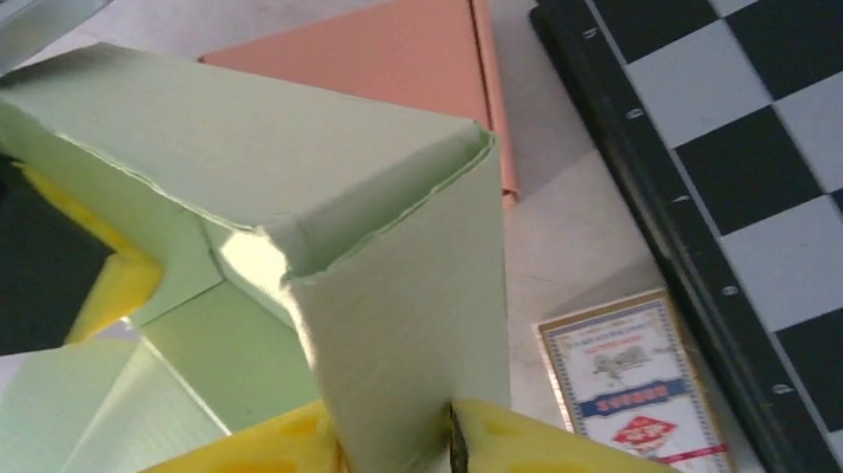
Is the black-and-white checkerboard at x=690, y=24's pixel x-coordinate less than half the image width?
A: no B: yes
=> A
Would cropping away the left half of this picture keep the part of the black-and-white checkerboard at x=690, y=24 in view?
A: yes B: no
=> A
